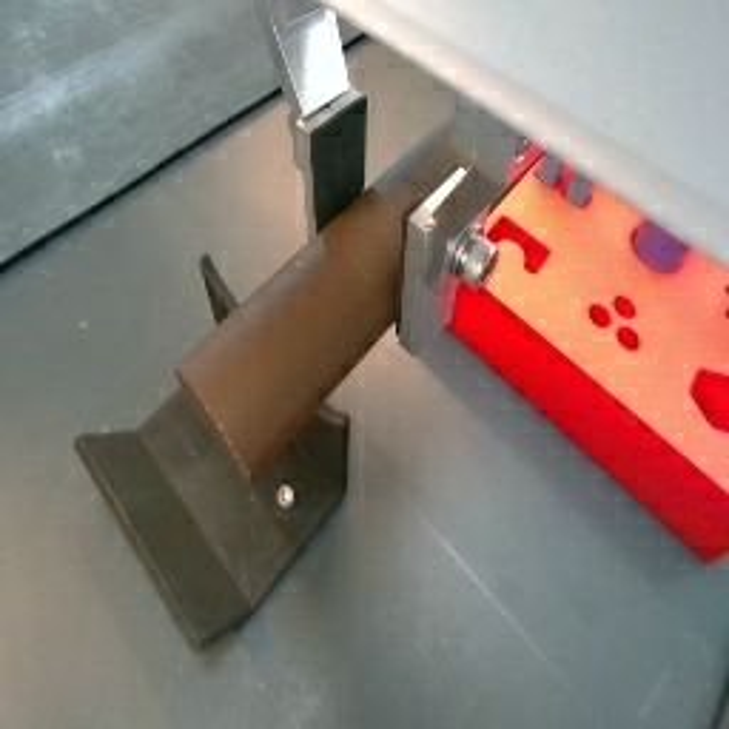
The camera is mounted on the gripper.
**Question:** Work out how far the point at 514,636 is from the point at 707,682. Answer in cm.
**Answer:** Approximately 10.6 centimeters.

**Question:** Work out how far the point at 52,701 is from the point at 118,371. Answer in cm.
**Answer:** Approximately 15.5 centimeters.

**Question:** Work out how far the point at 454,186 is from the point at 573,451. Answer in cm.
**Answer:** Approximately 23.7 centimeters.

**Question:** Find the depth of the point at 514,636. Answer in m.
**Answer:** I'd say 0.252 meters.

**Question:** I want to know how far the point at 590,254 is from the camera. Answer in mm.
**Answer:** 312 millimeters, roughly.

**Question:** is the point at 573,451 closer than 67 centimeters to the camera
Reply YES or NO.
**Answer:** YES

